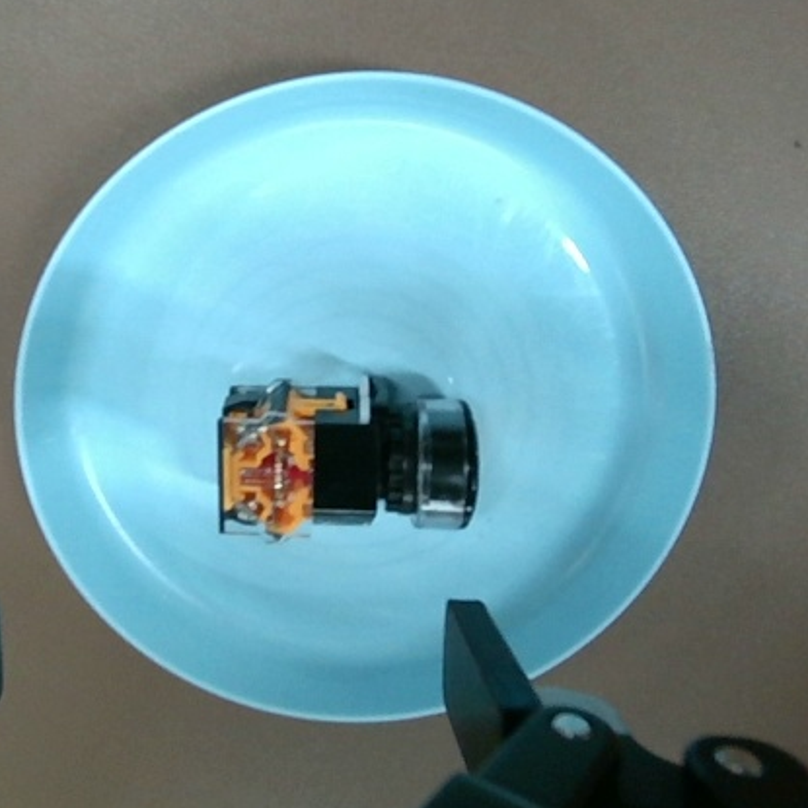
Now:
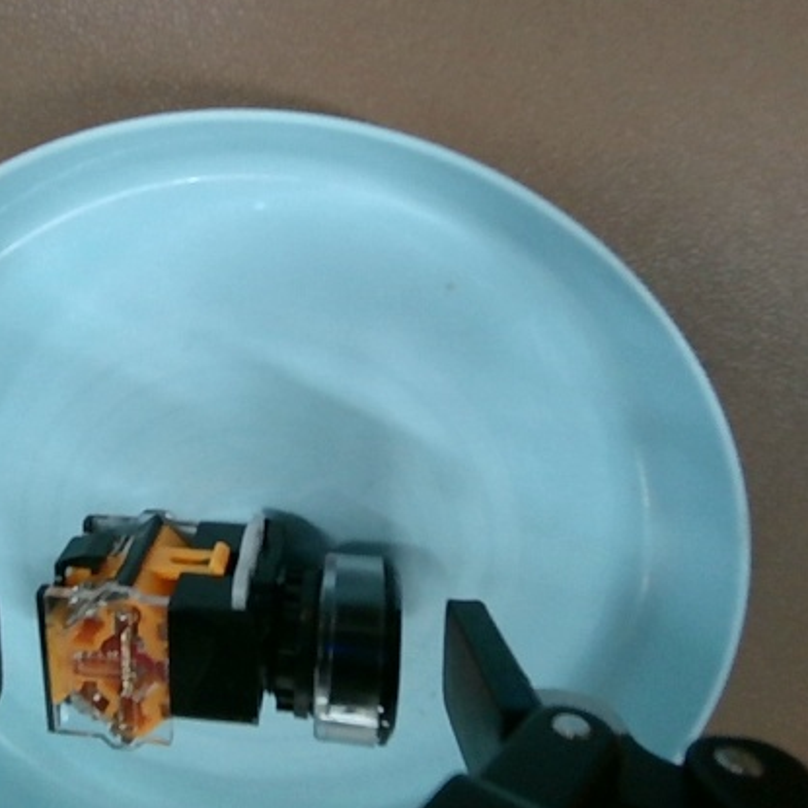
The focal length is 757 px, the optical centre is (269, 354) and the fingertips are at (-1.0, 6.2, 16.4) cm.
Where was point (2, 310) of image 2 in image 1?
[177, 231]
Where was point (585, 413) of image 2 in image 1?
[597, 293]
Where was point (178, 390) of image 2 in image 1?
[302, 284]
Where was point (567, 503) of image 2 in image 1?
[585, 361]
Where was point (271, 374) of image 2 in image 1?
[371, 269]
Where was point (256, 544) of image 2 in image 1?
[367, 389]
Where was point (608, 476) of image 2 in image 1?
[614, 339]
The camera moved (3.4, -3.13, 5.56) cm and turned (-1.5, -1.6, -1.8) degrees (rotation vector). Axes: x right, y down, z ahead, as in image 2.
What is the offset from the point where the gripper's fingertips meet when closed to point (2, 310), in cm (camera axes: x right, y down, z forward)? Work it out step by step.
Match in image 1: (177, 231)
Lens distortion: small
Without the rotation = (177, 231) rotated by (1.5, 1.6, 1.8) degrees = (202, 208)
Shift in x = 202 - 2 = 200 px
Pixels from centre = 202 - 269 = -67 px
Depth = (focal length · move right - pixels from centre · move ahead) / shift = (757 · 3.4 - (-67) · 5.56) / 200 = (2573.8 - (-372.52)) / 200 = 2946.32 / 200 = 14.7 cm
Right of the camera = (x - centre x) · depth / focal length = (2 - 269) · 14.7 / 757 = -5.2 cm
Down from the camera = (y - centre y) · depth / focal length = (310 - 354) · 14.7 / 757 = -0.9 cm
From the fingertips = (right, down, depth) - fingertips = (-5.2, -0.9, 14.7) - (-1.0, 6.2, 16.4) = (-4.2, -7.1, -1.7) cm
Between the fingers? no
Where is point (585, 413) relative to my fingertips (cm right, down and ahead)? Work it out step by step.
Match in image 1: (597, 293)
Lens distortion: small
Without the rotation = (597, 293) rotated by (1.5, 1.6, 1.8) degrees = (625, 283)
Shift in y = 283 - 413 = -130 px
Pixels from centre = 283 - 354 = -71 px
Depth = (focal length · move down - pixels from centre · move ahead) / shift = (757 · (-3.13) - (-71) · 5.56) / (-130) = (-2369.41 - (-394.76)) / (-130) = -1974.65 / (-130) = 15.2 cm
Right of the camera = (x - centre x) · depth / focal length = (585 - 269) · 15.2 / 757 = 6.3 cm
Down from the camera = (y - centre y) · depth / focal length = (413 - 354) · 15.2 / 757 = 1.2 cm
From the fingertips = (right, down, depth) - fingertips = (6.3, 1.2, 15.2) - (-1.0, 6.2, 16.4) = (7.3, -5.0, -1.2) cm
Between the fingers? no
